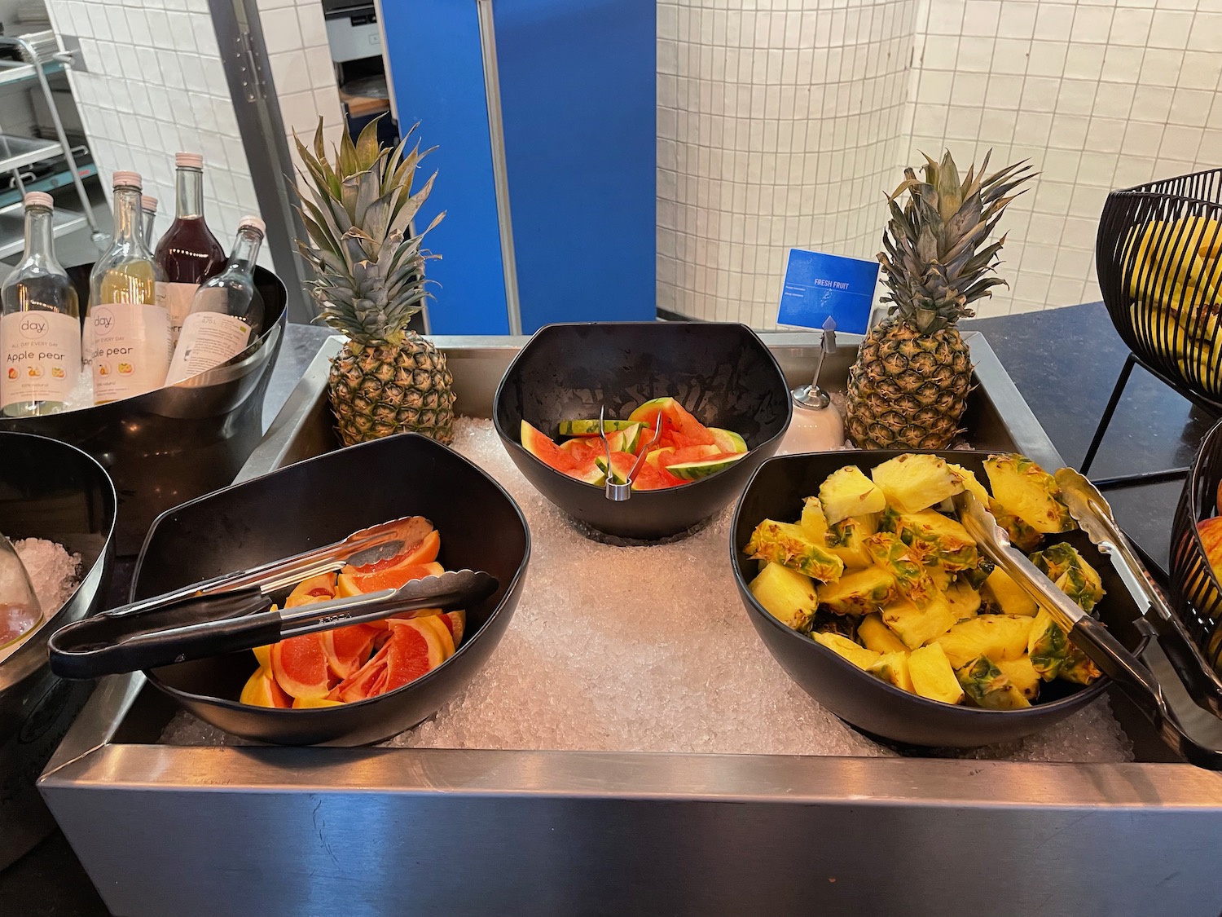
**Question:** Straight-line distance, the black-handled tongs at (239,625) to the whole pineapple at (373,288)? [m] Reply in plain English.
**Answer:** Taking depth into account, the black-handled tongs at (239,625) and the whole pineapple at (373,288) are 0.383 meters apart.

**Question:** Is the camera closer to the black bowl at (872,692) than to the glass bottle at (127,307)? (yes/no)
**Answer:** yes

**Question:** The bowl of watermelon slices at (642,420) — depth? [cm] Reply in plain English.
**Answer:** In camera coordinates, the bowl of watermelon slices at (642,420) has a depth of 104.1 centimeters.

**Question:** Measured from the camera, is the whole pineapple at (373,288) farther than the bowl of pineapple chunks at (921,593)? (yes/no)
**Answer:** yes

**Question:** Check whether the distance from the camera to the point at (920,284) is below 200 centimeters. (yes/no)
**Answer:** yes

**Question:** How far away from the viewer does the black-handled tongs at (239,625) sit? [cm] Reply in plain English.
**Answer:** In camera coordinates, the black-handled tongs at (239,625) has a depth of 70.0 centimeters.

